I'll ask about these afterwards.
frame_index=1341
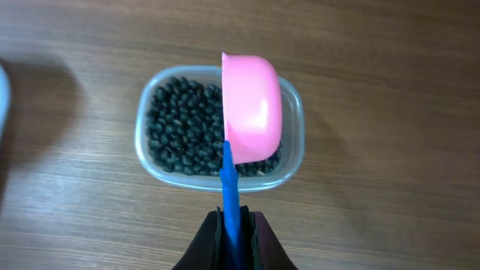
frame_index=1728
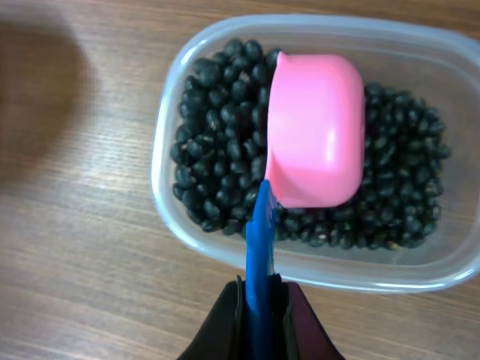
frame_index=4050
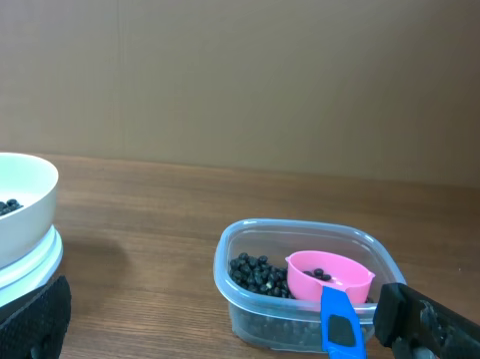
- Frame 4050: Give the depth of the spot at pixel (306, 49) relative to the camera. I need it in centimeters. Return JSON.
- {"answer_cm": 54.5}
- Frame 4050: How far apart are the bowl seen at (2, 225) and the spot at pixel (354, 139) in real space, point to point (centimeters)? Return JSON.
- {"answer_cm": 55.4}
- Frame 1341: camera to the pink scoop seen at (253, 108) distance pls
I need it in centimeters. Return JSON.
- {"answer_cm": 12.7}
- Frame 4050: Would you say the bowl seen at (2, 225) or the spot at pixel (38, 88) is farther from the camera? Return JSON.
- {"answer": "spot at pixel (38, 88)"}
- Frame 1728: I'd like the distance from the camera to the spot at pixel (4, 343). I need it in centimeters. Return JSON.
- {"answer_cm": 24.6}
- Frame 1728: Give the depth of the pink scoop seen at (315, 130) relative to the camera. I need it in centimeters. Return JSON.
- {"answer_cm": 12.6}
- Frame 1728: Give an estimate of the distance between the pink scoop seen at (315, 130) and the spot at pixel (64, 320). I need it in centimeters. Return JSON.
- {"answer_cm": 22.5}
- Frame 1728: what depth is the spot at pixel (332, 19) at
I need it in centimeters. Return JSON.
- {"answer_cm": 14.7}
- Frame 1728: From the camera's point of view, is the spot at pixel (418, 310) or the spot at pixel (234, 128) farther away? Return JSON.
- {"answer": "spot at pixel (418, 310)"}
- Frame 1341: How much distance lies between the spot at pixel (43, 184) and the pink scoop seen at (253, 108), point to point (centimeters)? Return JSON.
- {"answer_cm": 28.2}
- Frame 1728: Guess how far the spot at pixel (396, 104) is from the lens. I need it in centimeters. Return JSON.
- {"answer_cm": 17.5}
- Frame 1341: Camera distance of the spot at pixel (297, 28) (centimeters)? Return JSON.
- {"answer_cm": 35.2}
